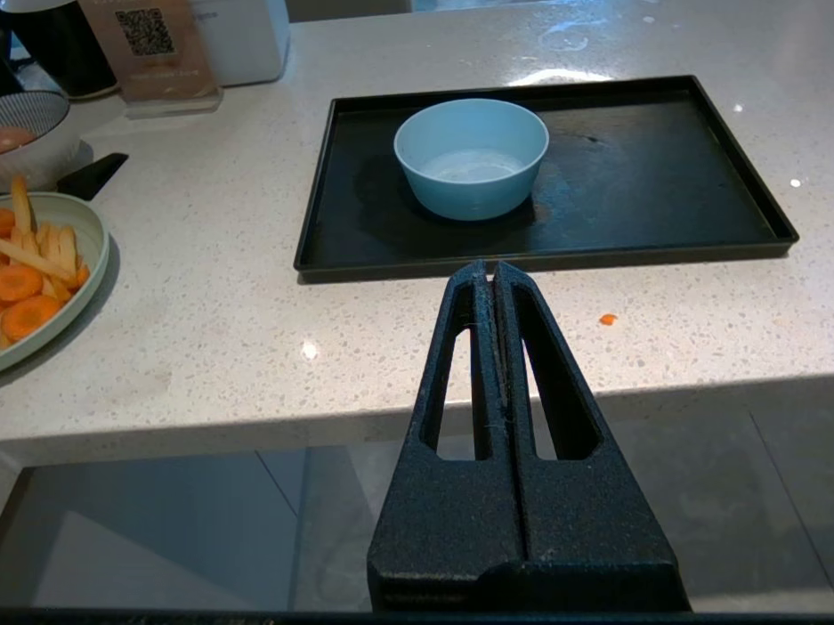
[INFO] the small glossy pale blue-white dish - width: 11.5 cm.
